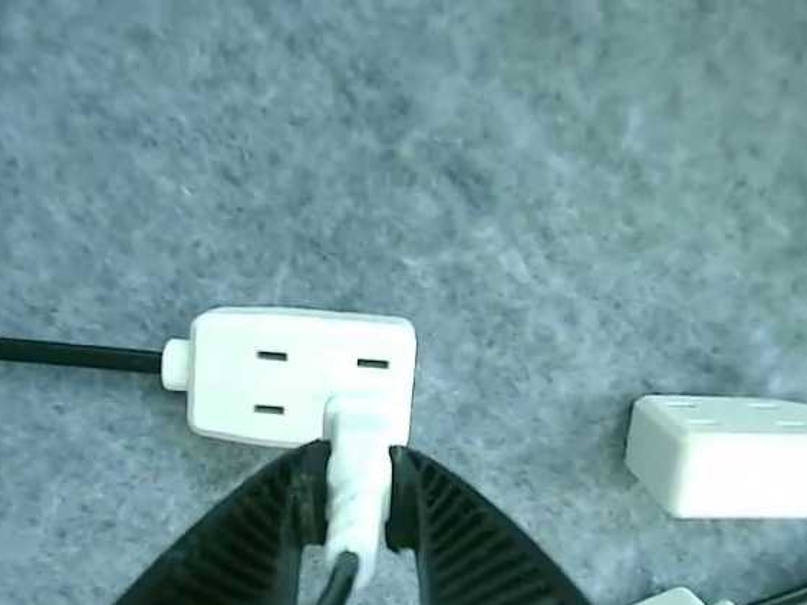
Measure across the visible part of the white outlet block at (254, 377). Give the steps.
Actual size: about 5.7 cm
Opposite edges: (161, 377), (414, 377)
Size in the image = 414 - 161 = 253 px
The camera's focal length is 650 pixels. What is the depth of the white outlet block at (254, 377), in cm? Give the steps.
Depth = focal length * actual size / size in the image = 650 * 5.7 / 253 = 14.6 cm
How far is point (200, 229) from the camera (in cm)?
15.5
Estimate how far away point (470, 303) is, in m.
0.163
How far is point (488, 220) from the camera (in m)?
0.160
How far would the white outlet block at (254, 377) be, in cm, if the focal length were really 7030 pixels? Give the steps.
Depth = focal length * actual size / size in the image = 7030 * 5.7 / 253 = 158.4 cm
